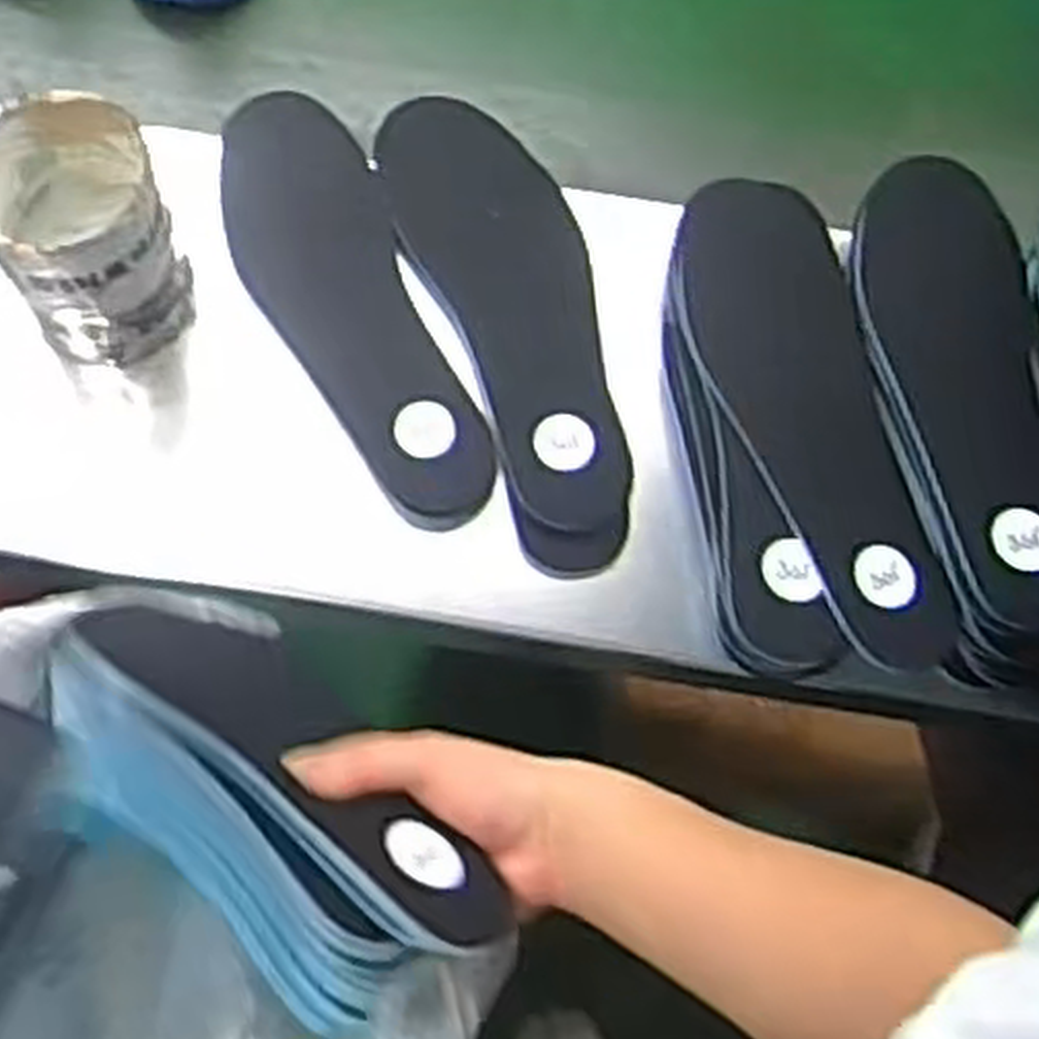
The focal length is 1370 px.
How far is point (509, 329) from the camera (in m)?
0.679
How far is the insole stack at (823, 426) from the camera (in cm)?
64.9
